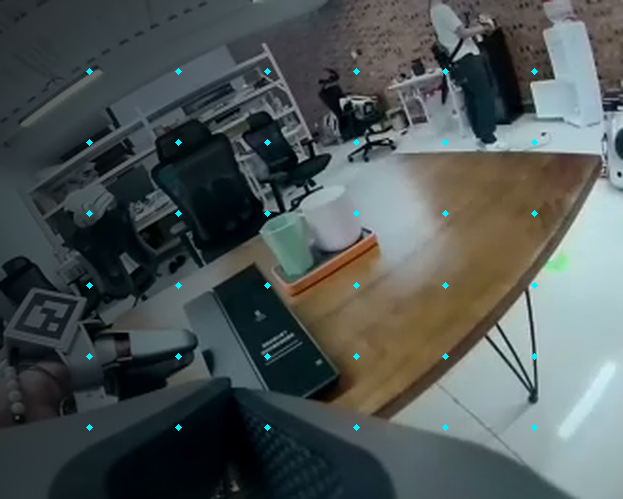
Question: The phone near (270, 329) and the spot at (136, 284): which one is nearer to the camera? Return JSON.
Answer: {"estimate": "phone near (270, 329)"}

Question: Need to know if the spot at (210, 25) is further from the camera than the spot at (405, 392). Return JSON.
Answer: {"estimate": true}

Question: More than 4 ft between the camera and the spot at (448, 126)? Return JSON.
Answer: {"estimate": true}

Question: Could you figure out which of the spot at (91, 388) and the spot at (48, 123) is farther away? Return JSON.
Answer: {"estimate": "spot at (48, 123)"}

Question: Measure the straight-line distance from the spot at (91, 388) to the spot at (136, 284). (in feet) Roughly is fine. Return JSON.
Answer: {"estimate_ft": 6}

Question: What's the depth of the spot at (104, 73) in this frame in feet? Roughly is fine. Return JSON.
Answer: {"estimate_ft": 8}

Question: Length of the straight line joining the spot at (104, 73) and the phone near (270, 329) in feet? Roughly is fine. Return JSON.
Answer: {"estimate_ft": 13}

